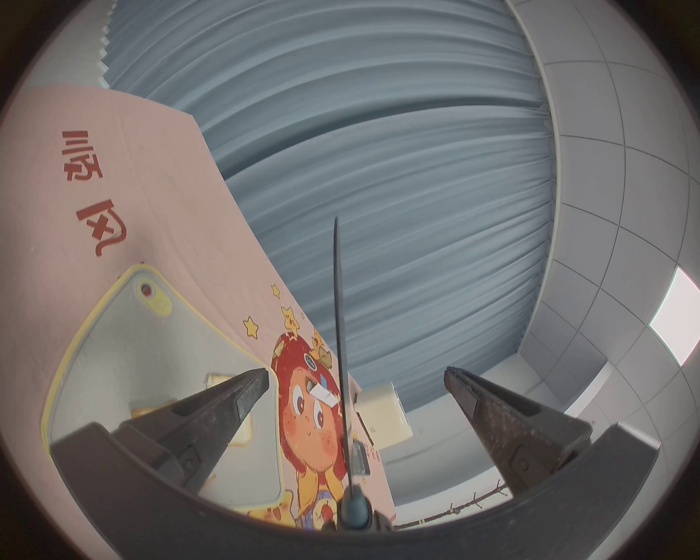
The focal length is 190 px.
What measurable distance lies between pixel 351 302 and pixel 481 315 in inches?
49.95

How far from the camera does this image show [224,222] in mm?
306

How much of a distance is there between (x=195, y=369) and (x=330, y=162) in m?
0.884

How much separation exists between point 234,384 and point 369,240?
997 millimetres

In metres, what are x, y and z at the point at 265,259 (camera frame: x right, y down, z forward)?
(-0.201, -0.047, 0.433)

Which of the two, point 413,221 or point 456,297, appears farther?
point 456,297

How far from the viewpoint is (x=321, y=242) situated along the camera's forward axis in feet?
3.199

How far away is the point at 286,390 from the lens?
0.291 m

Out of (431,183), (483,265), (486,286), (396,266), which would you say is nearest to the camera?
(431,183)

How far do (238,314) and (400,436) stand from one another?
703 millimetres

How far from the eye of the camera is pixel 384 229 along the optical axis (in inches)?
39.50

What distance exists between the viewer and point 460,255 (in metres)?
1.175

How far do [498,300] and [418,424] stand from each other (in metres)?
2.005

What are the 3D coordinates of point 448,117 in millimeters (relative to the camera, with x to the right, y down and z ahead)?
(507, -831, 716)

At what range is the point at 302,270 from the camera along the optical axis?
102.7 cm

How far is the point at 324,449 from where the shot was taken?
0.293 meters

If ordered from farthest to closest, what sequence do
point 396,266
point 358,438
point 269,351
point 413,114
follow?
point 396,266 > point 413,114 > point 358,438 > point 269,351

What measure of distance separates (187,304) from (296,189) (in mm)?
769

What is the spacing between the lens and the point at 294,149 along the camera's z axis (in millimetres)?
681

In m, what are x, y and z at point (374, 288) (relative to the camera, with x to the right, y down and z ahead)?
(0.157, 0.061, 1.179)

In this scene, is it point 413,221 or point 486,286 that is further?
point 486,286

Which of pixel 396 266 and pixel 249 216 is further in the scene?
pixel 396 266

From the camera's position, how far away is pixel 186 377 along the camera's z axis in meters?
0.131
